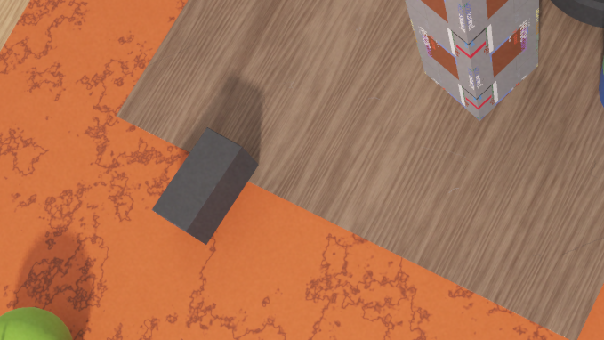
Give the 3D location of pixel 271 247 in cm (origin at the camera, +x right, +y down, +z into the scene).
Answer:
(-2.4, 6.2, 66.3)

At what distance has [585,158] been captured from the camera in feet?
2.03

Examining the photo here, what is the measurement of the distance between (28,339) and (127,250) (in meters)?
0.11

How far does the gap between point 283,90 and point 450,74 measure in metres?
0.15

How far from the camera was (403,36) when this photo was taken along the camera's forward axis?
69.2 centimetres

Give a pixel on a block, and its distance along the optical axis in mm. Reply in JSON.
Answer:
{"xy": [206, 185], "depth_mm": 643}

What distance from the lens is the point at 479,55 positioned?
1.821ft

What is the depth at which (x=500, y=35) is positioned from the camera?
0.56m

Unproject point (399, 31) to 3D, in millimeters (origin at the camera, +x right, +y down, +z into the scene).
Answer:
(83, -117, 694)

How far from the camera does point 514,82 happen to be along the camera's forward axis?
0.64 m

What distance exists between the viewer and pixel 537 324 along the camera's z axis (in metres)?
0.59

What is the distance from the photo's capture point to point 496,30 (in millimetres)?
546

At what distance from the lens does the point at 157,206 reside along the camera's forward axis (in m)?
0.65
